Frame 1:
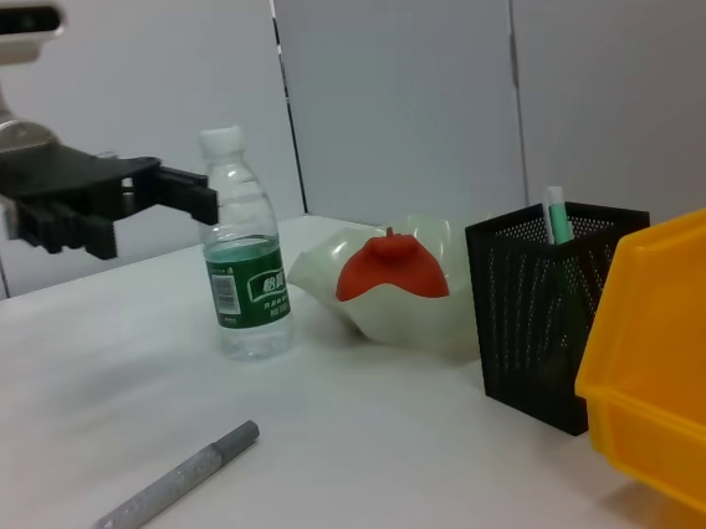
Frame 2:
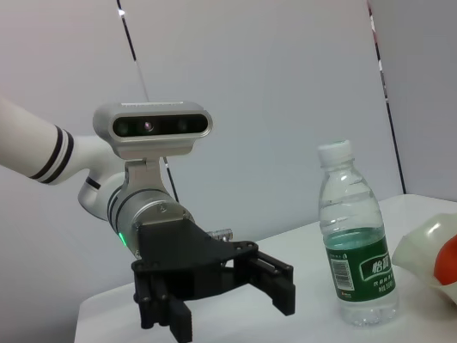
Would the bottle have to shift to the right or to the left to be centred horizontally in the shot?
left
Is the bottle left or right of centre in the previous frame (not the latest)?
left
